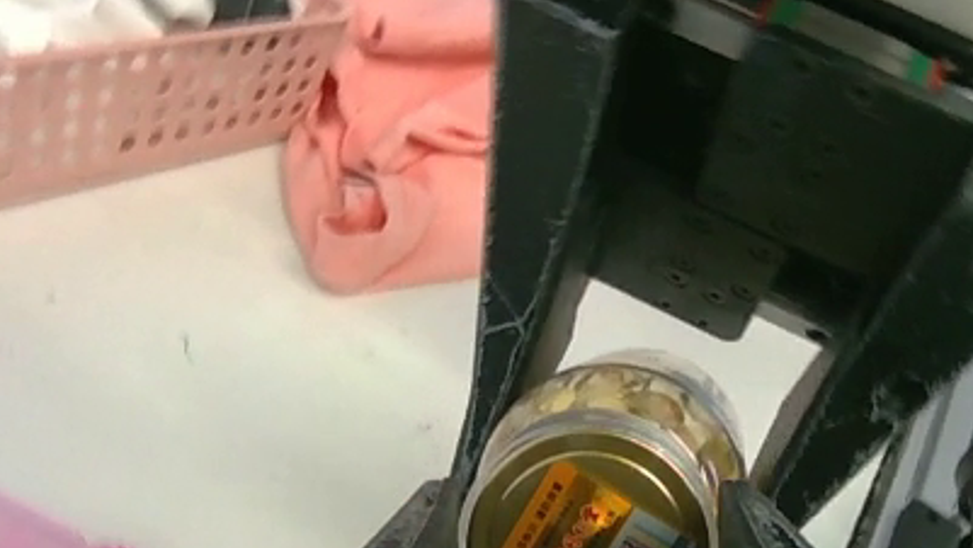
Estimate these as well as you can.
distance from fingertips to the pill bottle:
0.8 cm.
